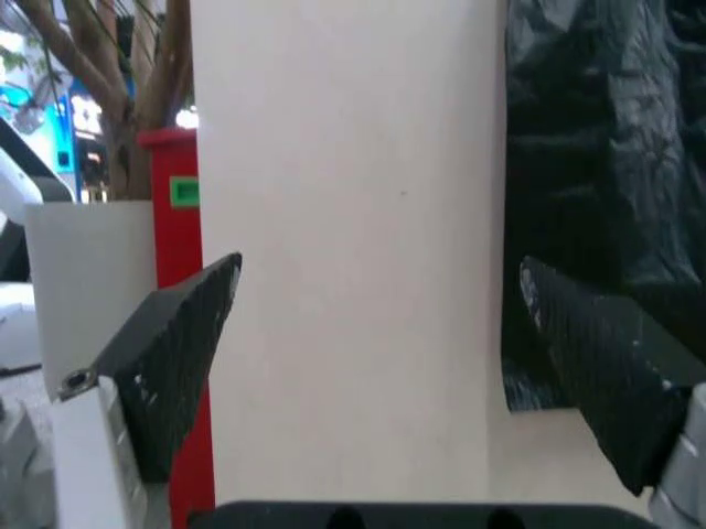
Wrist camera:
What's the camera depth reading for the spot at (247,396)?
About 19.6 inches from the camera.
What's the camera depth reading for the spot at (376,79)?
About 17.3 inches from the camera.
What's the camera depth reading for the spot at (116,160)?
About 31.4 inches from the camera.
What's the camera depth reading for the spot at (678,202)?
About 14.3 inches from the camera.
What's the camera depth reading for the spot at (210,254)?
About 19.0 inches from the camera.
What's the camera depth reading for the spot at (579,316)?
About 3.6 inches from the camera.
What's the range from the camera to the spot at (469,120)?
I'd say 17.1 inches.
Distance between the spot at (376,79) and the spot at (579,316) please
My estimate is 15.5 inches.
